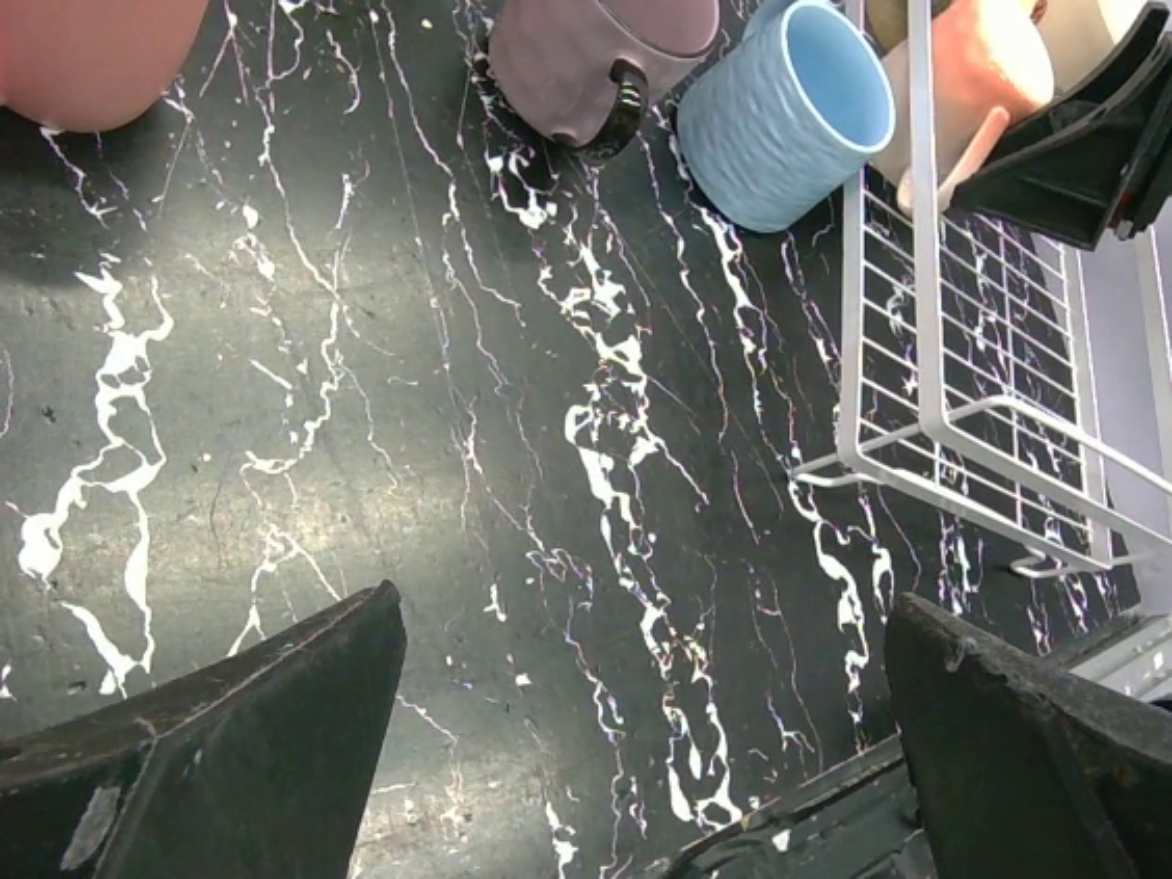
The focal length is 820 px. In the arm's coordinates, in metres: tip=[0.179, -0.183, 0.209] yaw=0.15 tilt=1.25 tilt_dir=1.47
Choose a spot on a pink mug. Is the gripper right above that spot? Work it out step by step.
Pink mug: at (578, 67)
Where the gripper would land: (327, 675)
Error right in the image ≈ 0.062 m
Error up in the image ≈ 0.273 m
Image right, in the arm's axes = (cos(yaw), sin(yaw)) = (cos(0.15), sin(0.15)) = (0.989, 0.149)
Image up, in the arm's axes = (-sin(yaw), cos(yaw)) = (-0.149, 0.989)
Move = error right · image right + error up · image up = 0.062 · (0.989, 0.149) + 0.273 · (-0.149, 0.989) = (0.021, 0.279) m
Goal = tip + move = (0.179, -0.183) + (0.021, 0.279) = (0.200, 0.096) m
Distance to move = √(0.021² + 0.279²) = 0.280 m
Lined up (within 0.02 m)? 0.280 ≥ 0.02, so no
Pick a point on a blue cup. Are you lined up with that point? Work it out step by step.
Blue cup: at (792, 113)
Where the gripper would land: (327, 675)
Error right in the image ≈ 0.177 m
Error up in the image ≈ 0.292 m
Image right, in the arm's axes = (cos(yaw), sin(yaw)) = (cos(0.15), sin(0.15)) = (0.989, 0.149)
Image up, in the arm's axes = (-sin(yaw), cos(yaw)) = (-0.149, 0.989)
Move = error right · image right + error up · image up = 0.177 · (0.989, 0.149) + 0.292 · (-0.149, 0.989) = (0.132, 0.315) m
Goal = tip + move = (0.179, -0.183) + (0.132, 0.315) = (0.311, 0.132) m
Distance to move = √(0.132² + 0.315²) = 0.342 m
Lined up (within 0.02 m)? 0.342 ≥ 0.02, so no
